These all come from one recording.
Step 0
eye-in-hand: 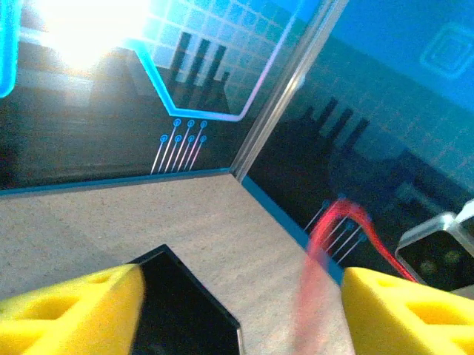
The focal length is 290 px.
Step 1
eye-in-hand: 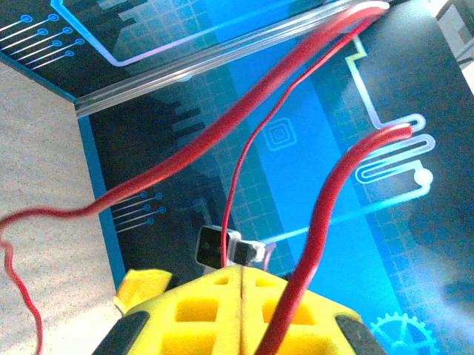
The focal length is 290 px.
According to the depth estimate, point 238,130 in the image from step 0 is 74.8 cm from the camera.
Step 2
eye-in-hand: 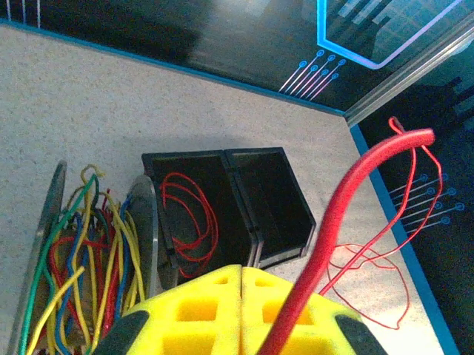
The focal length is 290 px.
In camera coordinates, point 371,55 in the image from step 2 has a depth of 67.4 cm.
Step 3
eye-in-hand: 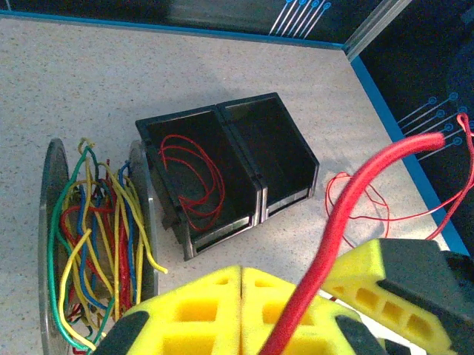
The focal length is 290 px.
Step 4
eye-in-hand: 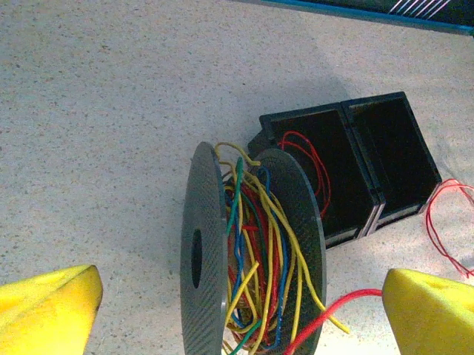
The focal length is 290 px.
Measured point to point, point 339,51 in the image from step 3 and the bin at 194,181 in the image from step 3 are 58.6 cm apart.
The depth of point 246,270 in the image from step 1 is 8.5 cm.
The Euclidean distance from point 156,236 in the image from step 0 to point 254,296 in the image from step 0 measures 19.5 cm.
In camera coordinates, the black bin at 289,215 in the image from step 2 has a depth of 47.7 cm.
